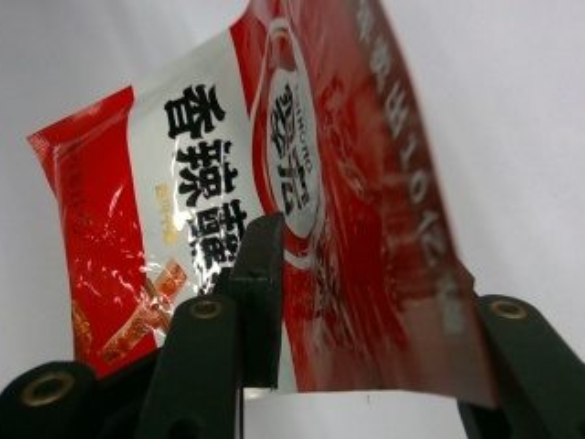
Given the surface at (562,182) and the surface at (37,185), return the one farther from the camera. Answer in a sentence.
It would be the surface at (562,182).

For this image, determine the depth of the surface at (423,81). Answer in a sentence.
It's about 260 millimetres away.

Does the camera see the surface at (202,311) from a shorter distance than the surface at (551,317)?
Yep

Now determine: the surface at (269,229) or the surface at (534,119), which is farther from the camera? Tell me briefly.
Farther: the surface at (534,119)

